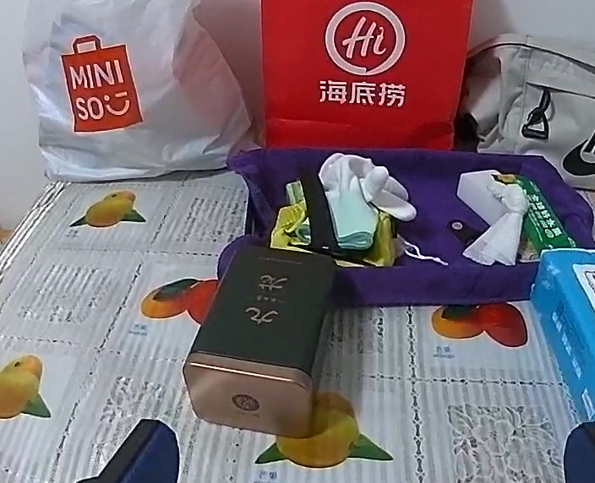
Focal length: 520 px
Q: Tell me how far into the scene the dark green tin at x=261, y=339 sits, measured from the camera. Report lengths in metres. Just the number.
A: 0.318
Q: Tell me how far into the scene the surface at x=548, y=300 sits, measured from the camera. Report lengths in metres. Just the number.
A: 0.383
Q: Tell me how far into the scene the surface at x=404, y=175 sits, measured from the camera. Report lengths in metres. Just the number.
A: 0.576
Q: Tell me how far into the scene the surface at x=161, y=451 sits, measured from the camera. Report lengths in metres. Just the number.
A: 0.104
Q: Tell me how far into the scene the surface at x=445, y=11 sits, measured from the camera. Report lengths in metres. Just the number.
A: 0.501
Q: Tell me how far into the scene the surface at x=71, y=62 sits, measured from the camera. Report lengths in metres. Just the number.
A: 0.485
